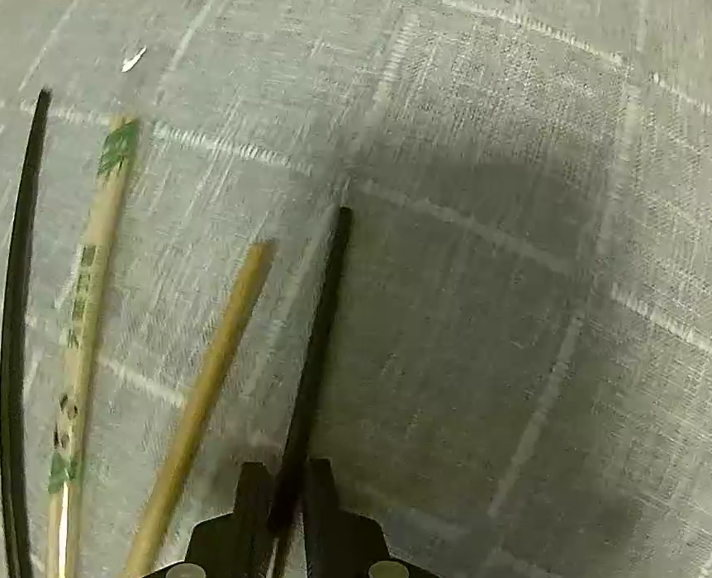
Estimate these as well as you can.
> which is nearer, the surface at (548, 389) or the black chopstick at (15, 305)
the surface at (548, 389)
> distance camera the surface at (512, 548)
109 mm
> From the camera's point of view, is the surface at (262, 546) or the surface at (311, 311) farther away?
the surface at (311, 311)
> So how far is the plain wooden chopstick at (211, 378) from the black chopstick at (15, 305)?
76 mm
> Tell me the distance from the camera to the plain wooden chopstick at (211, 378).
127 mm
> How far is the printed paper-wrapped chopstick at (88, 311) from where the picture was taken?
131 mm
